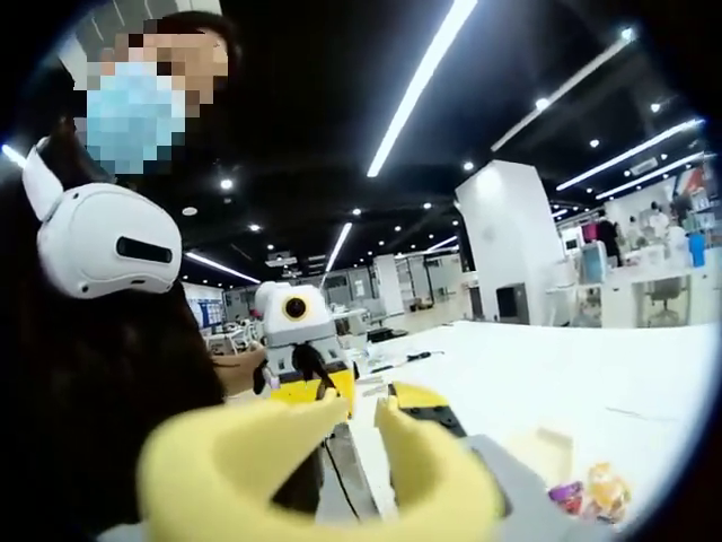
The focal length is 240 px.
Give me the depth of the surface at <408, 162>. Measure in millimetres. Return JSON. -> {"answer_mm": 2854}
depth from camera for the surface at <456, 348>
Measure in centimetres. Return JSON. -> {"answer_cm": 122.7}
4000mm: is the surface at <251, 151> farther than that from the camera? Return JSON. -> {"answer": false}
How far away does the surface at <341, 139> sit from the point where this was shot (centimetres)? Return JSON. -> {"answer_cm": 231.5}
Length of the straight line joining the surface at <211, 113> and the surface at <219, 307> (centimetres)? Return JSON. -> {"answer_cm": 472.8}
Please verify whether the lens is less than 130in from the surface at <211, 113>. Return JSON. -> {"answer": true}
